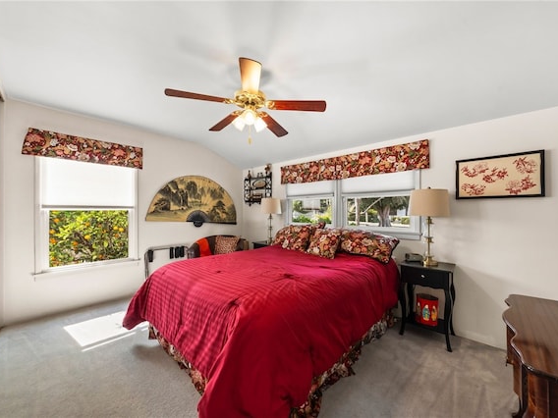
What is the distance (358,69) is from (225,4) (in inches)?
44.2

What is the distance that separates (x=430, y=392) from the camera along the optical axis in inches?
66.4

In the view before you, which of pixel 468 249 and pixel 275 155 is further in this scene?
pixel 275 155

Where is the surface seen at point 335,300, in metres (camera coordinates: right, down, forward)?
(0.42, 0.67, 1.76)

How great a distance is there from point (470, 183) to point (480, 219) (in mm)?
374

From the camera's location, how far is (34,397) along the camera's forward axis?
67.5 inches

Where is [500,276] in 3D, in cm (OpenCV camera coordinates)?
(215, 65, 227)

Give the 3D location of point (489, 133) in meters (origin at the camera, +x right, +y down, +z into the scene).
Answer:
(2.11, -0.75, 2.35)

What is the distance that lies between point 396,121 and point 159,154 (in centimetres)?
346

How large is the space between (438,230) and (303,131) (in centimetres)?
206

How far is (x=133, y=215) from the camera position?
3.72 metres

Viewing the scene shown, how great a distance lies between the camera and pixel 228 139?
402 cm

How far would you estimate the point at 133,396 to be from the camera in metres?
1.71

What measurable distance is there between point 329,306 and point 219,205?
11.4 ft

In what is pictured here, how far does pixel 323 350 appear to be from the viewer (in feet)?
5.12

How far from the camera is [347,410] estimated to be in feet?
5.08

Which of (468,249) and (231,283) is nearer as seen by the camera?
(231,283)

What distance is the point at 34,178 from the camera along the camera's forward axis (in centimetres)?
296

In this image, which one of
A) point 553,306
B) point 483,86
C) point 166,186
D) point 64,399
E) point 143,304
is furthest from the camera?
point 166,186

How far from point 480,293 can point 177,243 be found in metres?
4.16

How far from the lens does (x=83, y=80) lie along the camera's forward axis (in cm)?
250

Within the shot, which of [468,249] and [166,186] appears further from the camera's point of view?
[166,186]

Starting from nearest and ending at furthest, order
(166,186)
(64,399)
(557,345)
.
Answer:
(557,345), (64,399), (166,186)
